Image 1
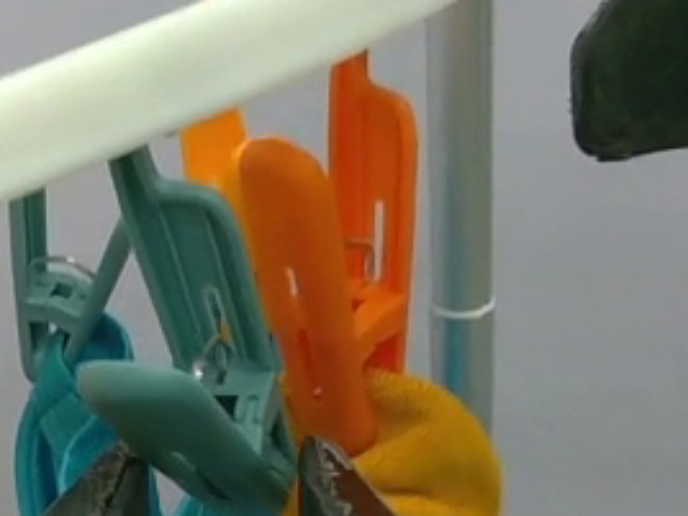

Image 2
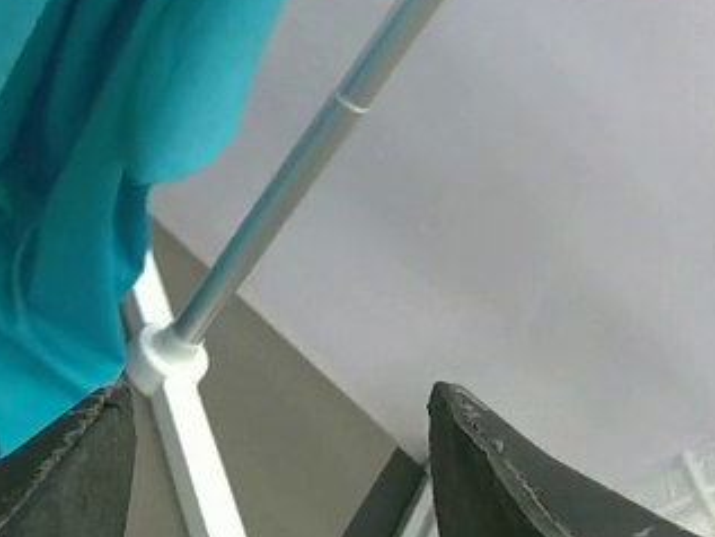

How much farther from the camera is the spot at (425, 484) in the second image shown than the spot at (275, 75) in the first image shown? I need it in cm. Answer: 65.4
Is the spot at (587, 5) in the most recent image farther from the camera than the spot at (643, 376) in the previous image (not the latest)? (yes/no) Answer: Yes
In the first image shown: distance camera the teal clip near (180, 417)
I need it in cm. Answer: 12.3
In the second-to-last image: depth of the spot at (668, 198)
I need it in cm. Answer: 53.1
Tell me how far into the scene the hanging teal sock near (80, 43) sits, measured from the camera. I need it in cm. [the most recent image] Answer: 43.9
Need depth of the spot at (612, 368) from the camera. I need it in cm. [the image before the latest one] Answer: 57.6
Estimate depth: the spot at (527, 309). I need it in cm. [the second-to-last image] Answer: 57.1
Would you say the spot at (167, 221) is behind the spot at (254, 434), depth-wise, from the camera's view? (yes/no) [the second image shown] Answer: Yes
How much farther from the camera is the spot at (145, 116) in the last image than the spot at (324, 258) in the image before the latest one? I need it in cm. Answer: 26.8
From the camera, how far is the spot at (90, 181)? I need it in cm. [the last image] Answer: 46.9
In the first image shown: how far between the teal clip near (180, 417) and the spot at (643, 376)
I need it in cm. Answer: 49.0
